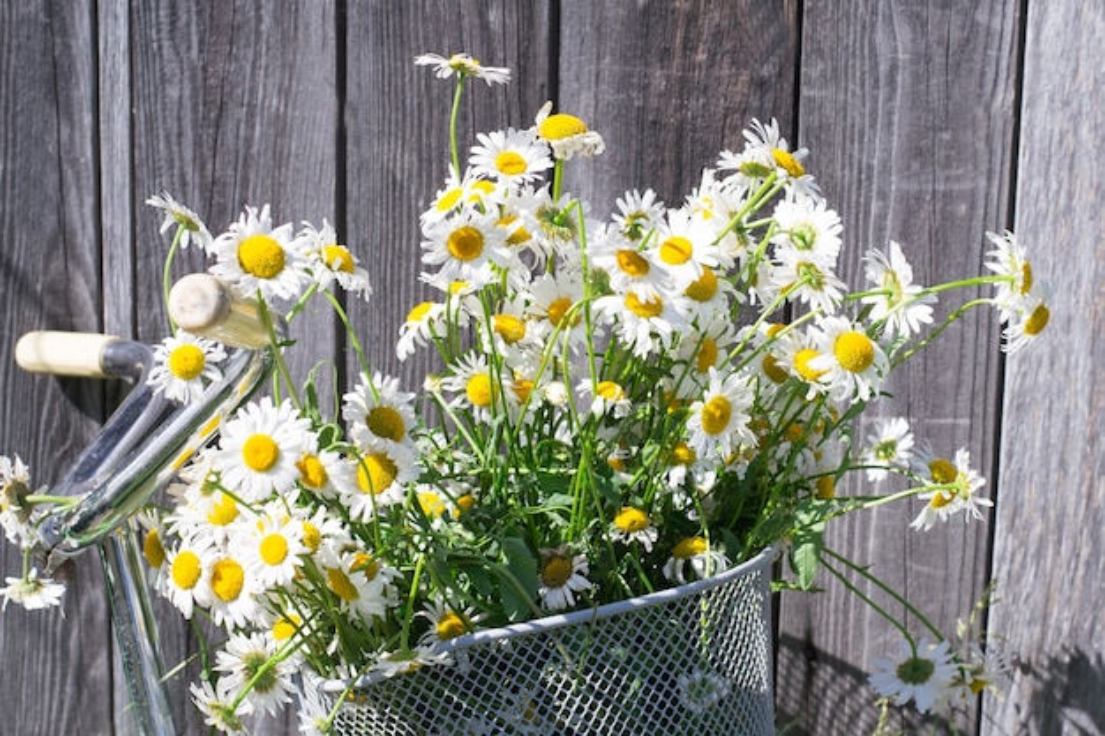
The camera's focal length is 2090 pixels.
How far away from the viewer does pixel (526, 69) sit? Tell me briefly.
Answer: The distance between the lens and pixel (526, 69) is 165 centimetres.
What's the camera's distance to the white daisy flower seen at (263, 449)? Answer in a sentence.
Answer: The range from the camera to the white daisy flower seen at (263, 449) is 113 centimetres.
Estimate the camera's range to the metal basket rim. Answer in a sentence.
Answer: The metal basket rim is at a depth of 118 centimetres.
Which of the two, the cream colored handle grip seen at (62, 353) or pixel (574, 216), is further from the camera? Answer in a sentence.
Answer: When the cream colored handle grip seen at (62, 353) and pixel (574, 216) are compared by camera distance, the farther is the cream colored handle grip seen at (62, 353).
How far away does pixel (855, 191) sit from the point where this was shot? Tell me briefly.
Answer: Pixel (855, 191) is at a depth of 165 centimetres.
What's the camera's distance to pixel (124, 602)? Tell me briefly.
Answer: The camera's distance to pixel (124, 602) comes out to 128 centimetres.
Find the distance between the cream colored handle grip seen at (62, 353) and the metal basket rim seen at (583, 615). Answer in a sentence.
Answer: As the crow flies, the cream colored handle grip seen at (62, 353) to the metal basket rim seen at (583, 615) is 62 centimetres.
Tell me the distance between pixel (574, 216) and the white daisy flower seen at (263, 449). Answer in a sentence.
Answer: The estimated distance from the white daisy flower seen at (263, 449) to pixel (574, 216) is 26 centimetres.
